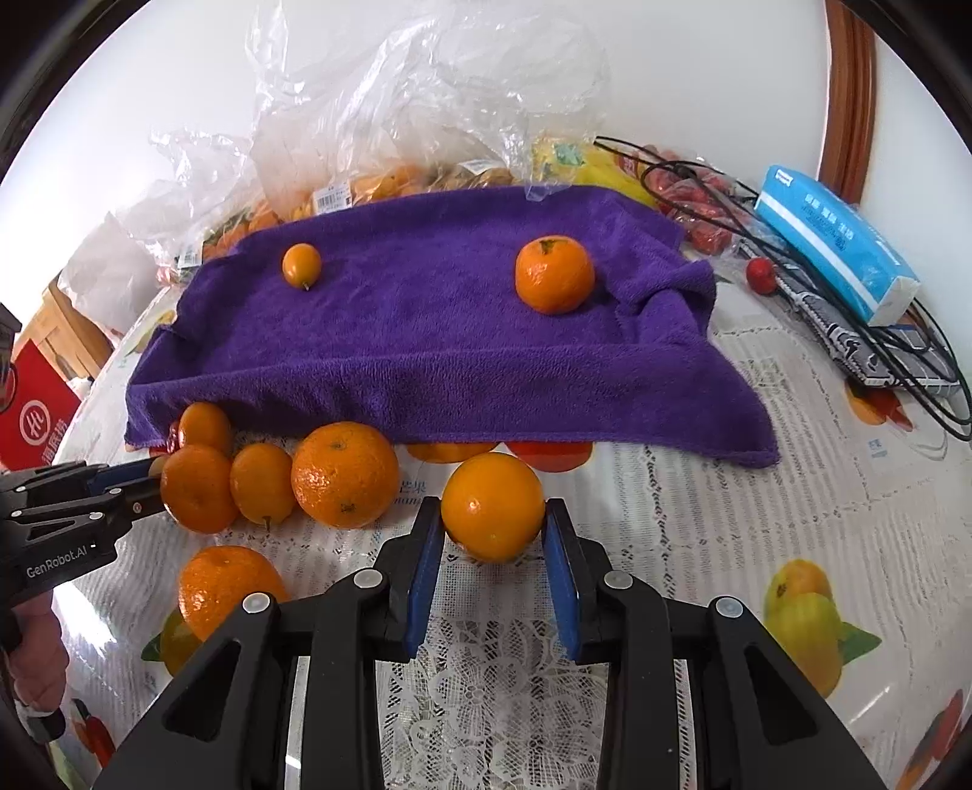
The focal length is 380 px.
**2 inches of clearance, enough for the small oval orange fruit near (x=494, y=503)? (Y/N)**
Y

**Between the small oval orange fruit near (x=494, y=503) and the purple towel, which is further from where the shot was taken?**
the purple towel

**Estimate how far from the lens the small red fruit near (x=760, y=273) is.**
8.2 inches

